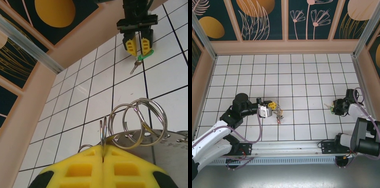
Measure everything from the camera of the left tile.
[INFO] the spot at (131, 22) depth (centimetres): 38
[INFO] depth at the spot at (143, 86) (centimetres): 39
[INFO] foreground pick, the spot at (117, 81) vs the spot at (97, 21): spot at (117, 81)
